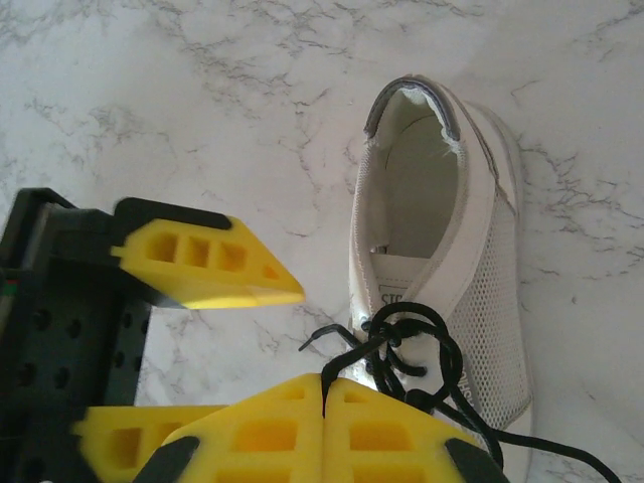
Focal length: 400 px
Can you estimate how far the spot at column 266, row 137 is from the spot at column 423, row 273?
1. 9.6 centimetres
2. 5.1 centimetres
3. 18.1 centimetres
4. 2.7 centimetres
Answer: 3
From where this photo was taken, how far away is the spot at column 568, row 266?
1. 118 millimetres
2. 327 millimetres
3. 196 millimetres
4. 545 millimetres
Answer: 3
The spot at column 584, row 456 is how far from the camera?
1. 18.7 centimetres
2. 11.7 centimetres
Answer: 1
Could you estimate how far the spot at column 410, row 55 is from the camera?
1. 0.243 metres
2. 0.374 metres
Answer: 1
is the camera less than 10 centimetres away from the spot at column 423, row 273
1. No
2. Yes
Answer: 1
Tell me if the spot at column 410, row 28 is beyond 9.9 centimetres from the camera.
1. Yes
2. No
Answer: 1
